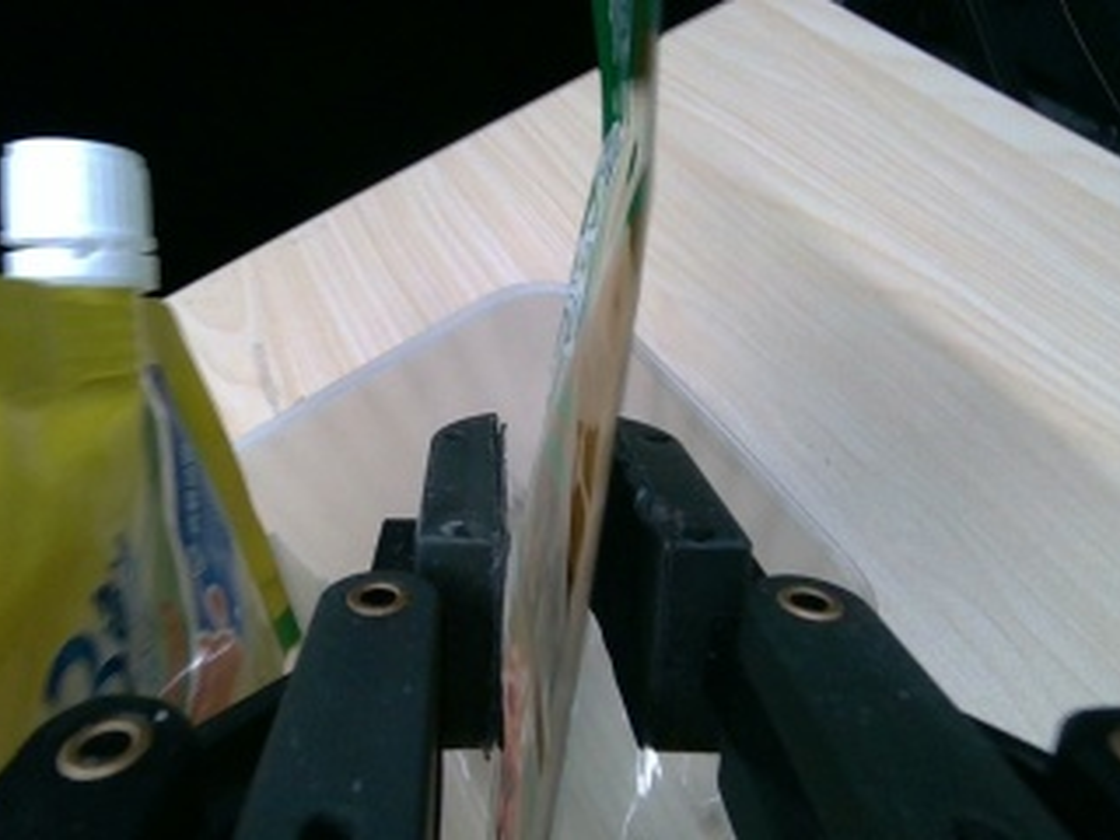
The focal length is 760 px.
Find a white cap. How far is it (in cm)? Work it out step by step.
Location: (71, 183)
Edge pixels: (78, 141), (78, 285)
Apparent size = 285 - 141 = 144 px
Physical size ~ 2.1 cm
Depth = focal length * physical size / apparent size = 760 * 2.1 / 144 = 11.1 cm
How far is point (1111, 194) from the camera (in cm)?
29.8
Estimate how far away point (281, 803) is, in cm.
5.0
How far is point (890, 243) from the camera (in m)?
0.310
